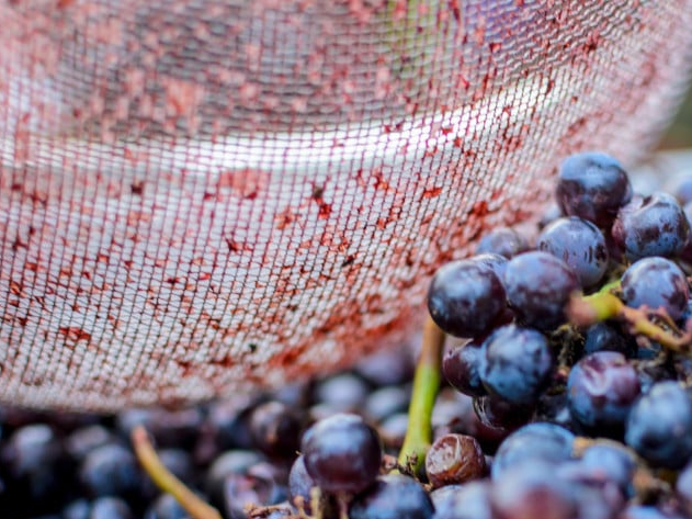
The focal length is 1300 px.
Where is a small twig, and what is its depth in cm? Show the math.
Position in the image: (422, 401)
Edges: (412, 473), (434, 323)
Span in the image = √((434 − 412)² + (473 − 323)²) = 152 px
Actual span ≈ 2.6 cm
Depth = focal length × actual span ÷ span in the image = 1300 × 2.6 ÷ 152 = 22.2 cm
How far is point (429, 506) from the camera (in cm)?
19.6
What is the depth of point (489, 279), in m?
0.203
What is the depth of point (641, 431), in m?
0.182
